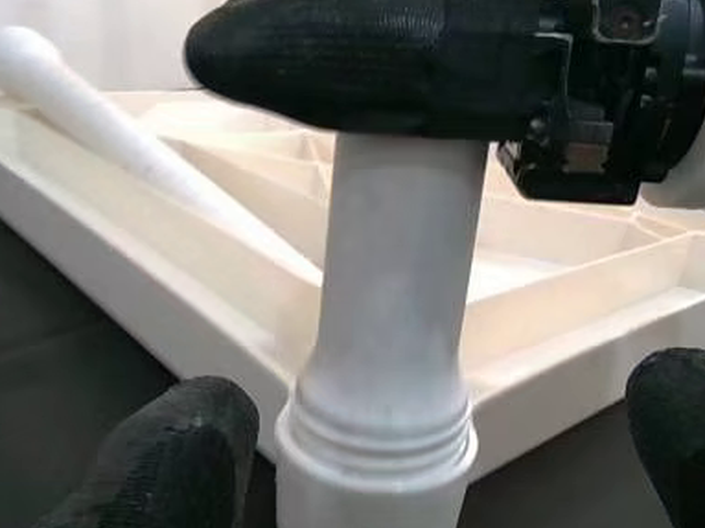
**Question:** Let me know the depth of the point at [251, 4].
**Answer:** 5.6 inches

**Question:** If I'm looking through this camera, how far away is the leg at [392, 282]?
**Answer:** 6.9 inches

**Question:** Can you tell me which is farther away, the point at [181, 517] or the point at [457, 26]?
**Answer:** the point at [457, 26]

**Question:** From the point at [251, 4], how far is the leg at [392, 282]?
**Answer:** 2.6 inches

**Question:** Of the point at [111, 39] and the point at [240, 56], is the latter farther from the camera?
**Answer:** nope

**Question:** Let me know the depth of the point at [350, 212].
**Answer:** 6.8 inches

**Question:** For this image, determine the depth of the point at [72, 15].
**Answer:** 30.2 inches

